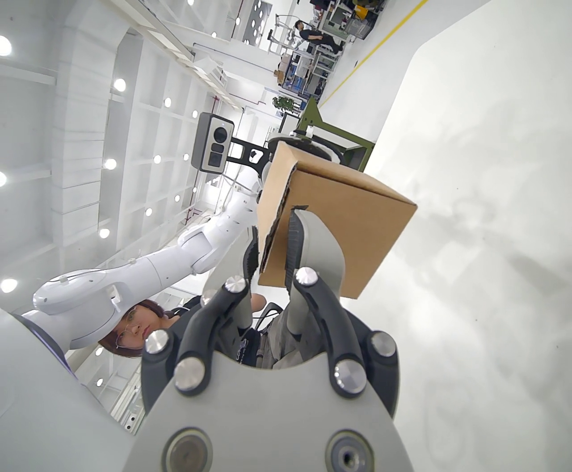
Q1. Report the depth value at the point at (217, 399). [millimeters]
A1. Approx. 51 mm

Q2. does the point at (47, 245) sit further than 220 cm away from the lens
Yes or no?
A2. Yes

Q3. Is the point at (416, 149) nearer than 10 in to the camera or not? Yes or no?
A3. No

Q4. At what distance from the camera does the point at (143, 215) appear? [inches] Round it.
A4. Approx. 198 in

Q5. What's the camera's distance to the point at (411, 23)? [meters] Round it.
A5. Approx. 1.77 m

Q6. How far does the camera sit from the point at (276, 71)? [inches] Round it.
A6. Approx. 186 in

